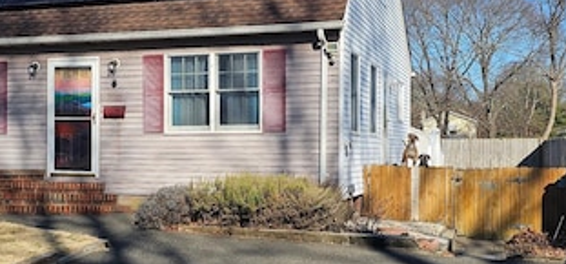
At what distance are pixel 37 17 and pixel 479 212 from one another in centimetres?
891

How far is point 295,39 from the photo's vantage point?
502 inches

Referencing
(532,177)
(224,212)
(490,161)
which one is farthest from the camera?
(490,161)

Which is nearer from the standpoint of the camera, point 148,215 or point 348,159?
point 148,215

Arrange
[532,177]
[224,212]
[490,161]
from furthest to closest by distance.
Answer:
[490,161], [532,177], [224,212]

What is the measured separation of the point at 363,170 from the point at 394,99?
4.97 meters

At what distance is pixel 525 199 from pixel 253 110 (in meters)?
4.88

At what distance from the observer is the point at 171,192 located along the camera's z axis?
1150cm

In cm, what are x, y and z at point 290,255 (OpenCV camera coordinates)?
(8, 151, 929)

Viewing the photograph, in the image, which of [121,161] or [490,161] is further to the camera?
[490,161]

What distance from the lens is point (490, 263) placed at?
996 cm

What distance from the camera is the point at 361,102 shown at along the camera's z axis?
14701 millimetres

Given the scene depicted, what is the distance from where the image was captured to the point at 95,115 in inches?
540

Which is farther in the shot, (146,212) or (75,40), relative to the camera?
(75,40)

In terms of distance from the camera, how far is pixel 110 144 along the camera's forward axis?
13584mm

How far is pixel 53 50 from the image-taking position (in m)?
13.9

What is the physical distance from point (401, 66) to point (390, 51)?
2235 mm

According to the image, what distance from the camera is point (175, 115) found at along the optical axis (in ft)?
43.8

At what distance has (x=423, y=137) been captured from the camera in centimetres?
2397

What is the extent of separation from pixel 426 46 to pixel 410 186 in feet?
118

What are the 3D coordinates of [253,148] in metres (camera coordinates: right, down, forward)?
(-0.50, 0.28, 12.93)

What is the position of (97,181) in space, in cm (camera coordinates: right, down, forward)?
(-339, 90, 1366)

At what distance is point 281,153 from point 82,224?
3505 millimetres
